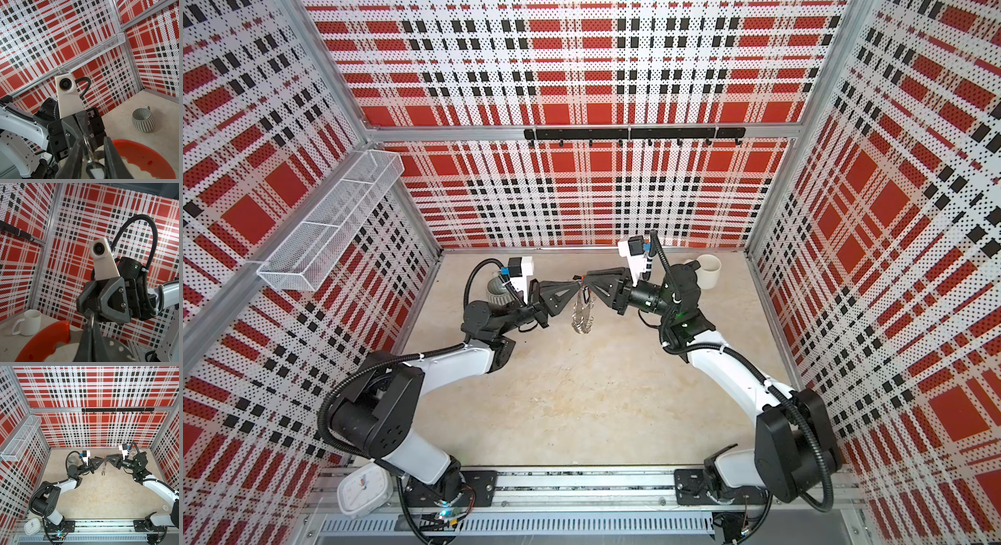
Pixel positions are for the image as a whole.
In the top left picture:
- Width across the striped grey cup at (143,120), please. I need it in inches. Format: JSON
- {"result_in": 3.8}
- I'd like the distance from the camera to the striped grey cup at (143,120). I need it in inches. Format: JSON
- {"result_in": 17.6}
